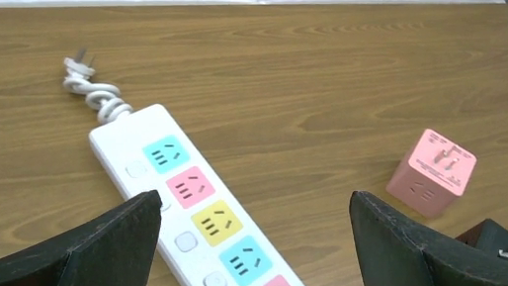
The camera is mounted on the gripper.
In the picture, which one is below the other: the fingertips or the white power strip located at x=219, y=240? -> the white power strip located at x=219, y=240
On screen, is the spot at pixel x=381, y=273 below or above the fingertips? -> below
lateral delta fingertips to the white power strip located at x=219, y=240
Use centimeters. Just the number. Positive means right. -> -3.6
